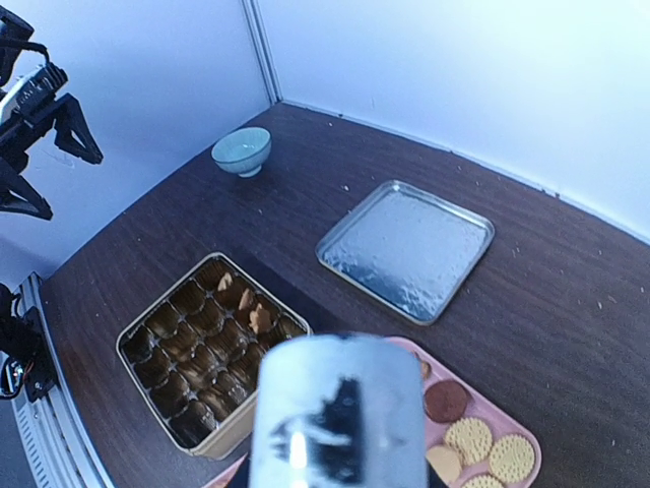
<question>What is the true 3D distance from the surface at (519, 34) to the surface at (282, 334)?</question>
<answer>0.502 metres</answer>
<question>What is the true 3D distance from the surface at (336, 44) to the surface at (592, 17)?</question>
<answer>0.470 metres</answer>
<question>What is the true 3D distance from the surface at (428, 362) to the surface at (466, 429)?</question>
<answer>0.083 metres</answer>
<question>Let me know the depth of the surface at (466, 429).</question>
<answer>0.276 metres</answer>
